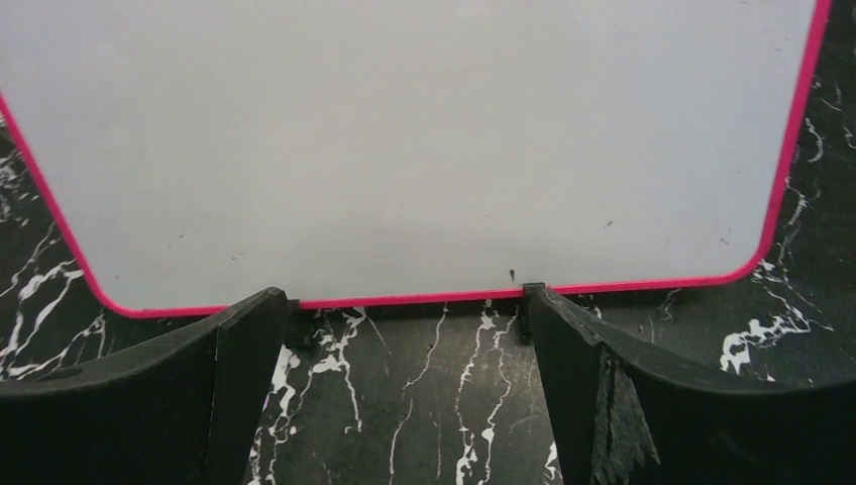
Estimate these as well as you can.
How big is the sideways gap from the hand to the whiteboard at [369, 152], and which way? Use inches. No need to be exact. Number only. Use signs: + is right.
-1
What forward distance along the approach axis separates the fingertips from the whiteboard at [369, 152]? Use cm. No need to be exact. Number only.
11
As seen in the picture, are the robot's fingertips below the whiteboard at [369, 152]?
yes
